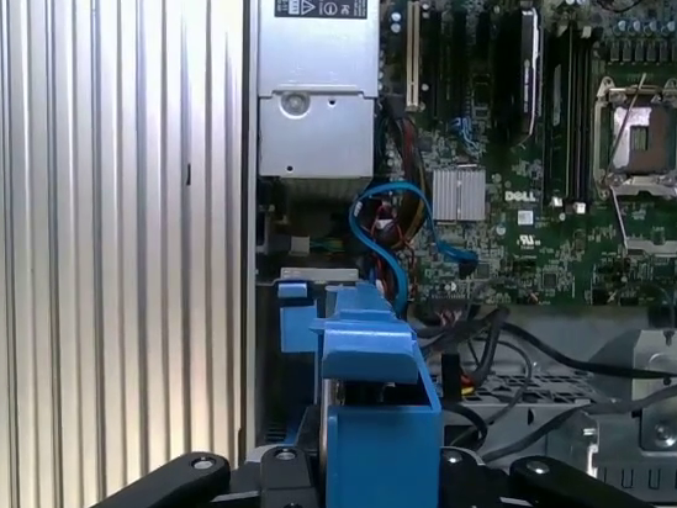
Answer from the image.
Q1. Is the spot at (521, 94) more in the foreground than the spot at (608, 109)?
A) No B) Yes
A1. B

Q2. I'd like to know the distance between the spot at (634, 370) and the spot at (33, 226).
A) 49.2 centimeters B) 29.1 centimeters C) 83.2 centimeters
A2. A

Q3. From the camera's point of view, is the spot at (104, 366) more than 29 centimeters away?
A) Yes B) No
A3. A

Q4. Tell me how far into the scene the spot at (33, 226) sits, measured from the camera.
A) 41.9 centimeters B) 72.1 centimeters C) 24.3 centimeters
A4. A

